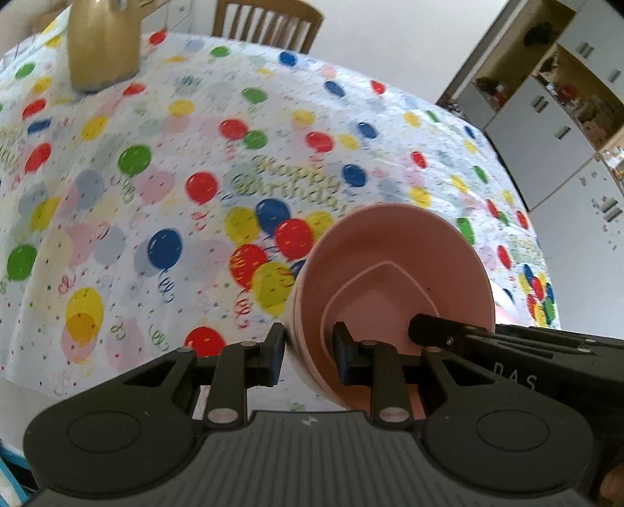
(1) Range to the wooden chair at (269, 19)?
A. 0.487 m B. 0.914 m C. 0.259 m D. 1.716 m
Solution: B. 0.914 m
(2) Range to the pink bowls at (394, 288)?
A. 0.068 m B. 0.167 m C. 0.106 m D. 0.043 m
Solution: B. 0.167 m
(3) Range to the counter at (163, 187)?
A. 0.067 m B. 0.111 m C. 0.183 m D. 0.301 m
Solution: D. 0.301 m
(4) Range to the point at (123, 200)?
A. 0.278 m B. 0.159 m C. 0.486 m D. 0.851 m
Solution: A. 0.278 m
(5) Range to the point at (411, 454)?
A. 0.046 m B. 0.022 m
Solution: A. 0.046 m
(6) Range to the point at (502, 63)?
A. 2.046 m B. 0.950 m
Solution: A. 2.046 m
